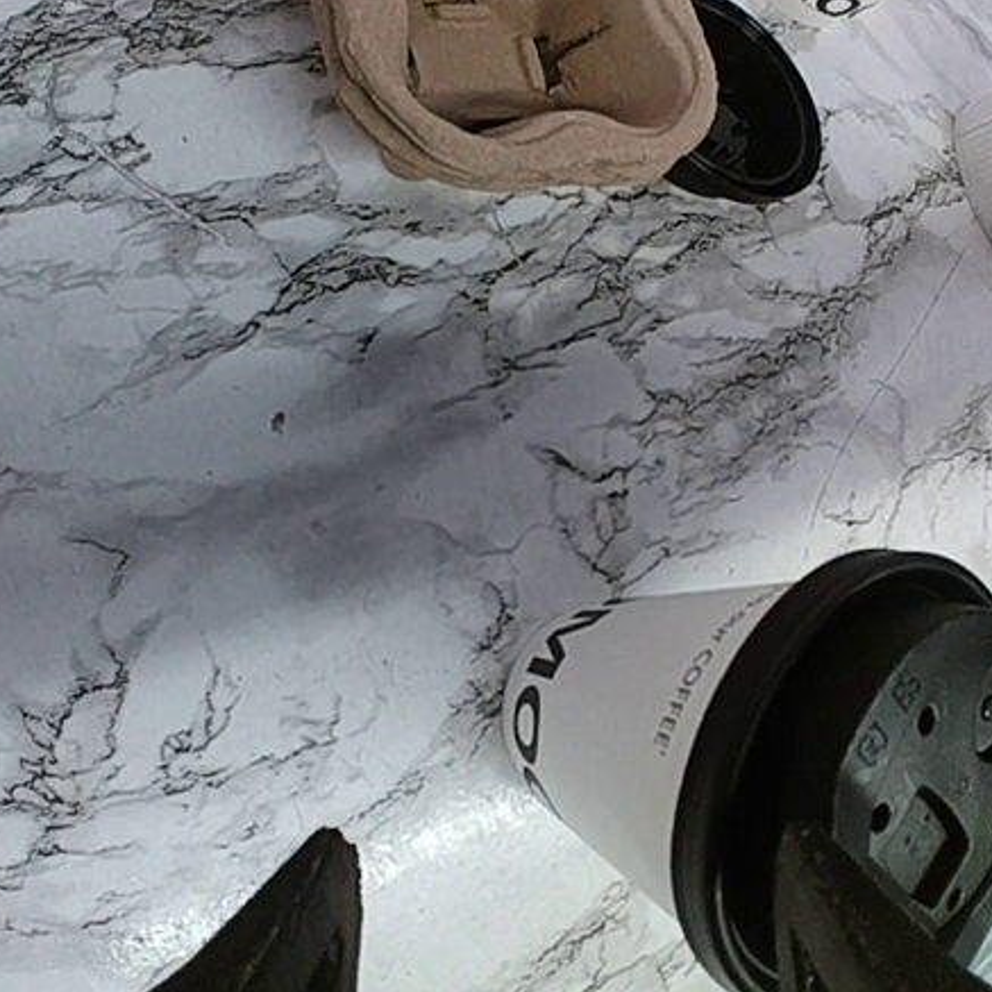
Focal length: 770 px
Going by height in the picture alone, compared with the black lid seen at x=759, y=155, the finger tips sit lower.
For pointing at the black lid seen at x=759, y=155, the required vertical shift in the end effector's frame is up.
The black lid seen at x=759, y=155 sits 9.7 inches from the gripper's fingertips.
